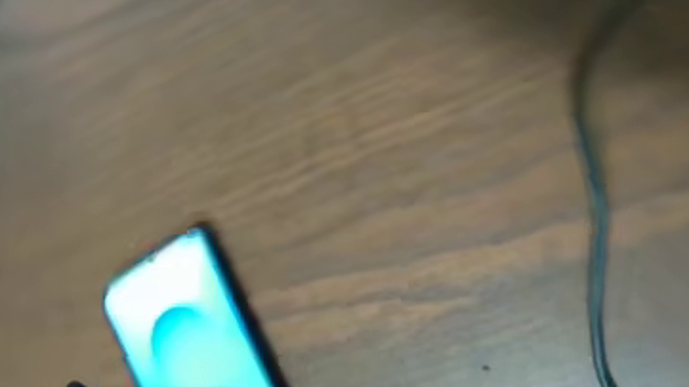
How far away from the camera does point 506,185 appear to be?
0.267 meters

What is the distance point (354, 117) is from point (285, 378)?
0.131 m

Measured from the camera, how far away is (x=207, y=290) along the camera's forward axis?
314mm

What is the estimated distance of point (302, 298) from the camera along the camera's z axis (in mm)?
302

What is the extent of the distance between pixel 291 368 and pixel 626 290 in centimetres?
15.9

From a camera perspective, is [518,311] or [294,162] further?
[294,162]

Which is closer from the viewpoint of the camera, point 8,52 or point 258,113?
point 258,113

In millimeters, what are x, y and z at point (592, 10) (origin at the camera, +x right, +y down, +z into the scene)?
(106, -78, 258)

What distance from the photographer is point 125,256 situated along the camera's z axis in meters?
0.347

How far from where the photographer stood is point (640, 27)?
25.0 cm

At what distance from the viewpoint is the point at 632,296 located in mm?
243

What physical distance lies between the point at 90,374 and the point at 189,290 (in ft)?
0.284

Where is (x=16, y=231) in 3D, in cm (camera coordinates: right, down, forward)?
(-19.2, 2.3, 38.0)

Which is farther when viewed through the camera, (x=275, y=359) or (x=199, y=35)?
(x=199, y=35)

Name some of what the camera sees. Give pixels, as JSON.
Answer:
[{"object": "cable", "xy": [598, 288]}]

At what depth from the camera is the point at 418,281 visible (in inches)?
11.02

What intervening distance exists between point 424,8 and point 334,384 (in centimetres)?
18.1

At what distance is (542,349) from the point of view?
0.256 m
